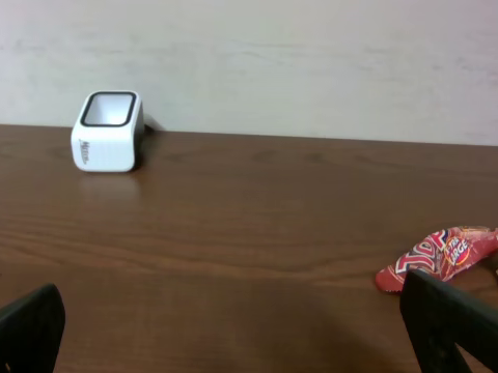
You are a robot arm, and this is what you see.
> What lateral offset separates the red wrapper from the gripper's fingertips?
My estimate is 220 mm to the right.
> What is the forward (approach-axis) distance from the jaw tips to the red wrapper?
Roughly 197 mm.
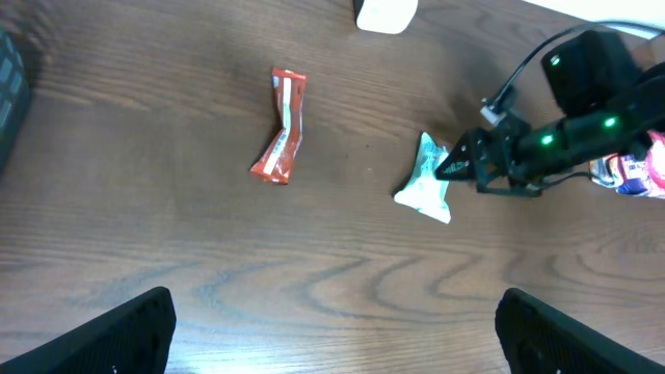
> What lateral offset separates the orange packet located at (273, 166) from the gripper's fingertips?
My estimate is 79 mm to the left.
> What is the forward (approach-axis) distance from the jaw tips to the orange packet located at (273, 166)?
Roughly 328 mm.
